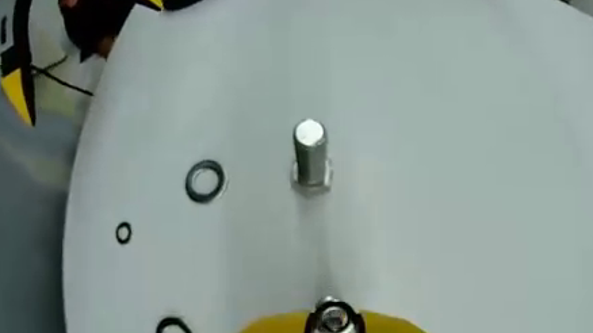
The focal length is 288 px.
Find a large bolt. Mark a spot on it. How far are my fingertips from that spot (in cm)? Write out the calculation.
Where the fingertips would meet: at (331, 320), depth ≈ 12.5 cm
Large bolt: at (310, 155), depth ≈ 15.8 cm
Ahead = object depth - fingertip depth = 15.8 - 12.5 = 3.3 cm
Right of the fingertips ≈ -1.1 cm
Down from the fingertips ≈ -8.1 cm
Distance = √(ahead² + right² + down²) = √(3.3² + (-1.1)² + (-8.1)²) = 8.8 cm
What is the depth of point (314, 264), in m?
0.191
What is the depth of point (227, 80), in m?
0.241
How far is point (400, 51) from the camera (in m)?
0.257
